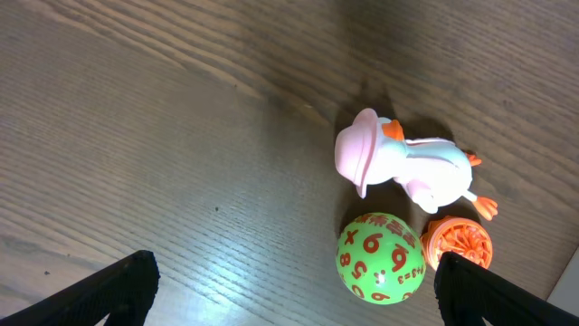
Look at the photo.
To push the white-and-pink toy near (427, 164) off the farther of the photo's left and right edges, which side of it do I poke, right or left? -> right
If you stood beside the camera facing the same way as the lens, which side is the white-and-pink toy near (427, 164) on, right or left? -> right
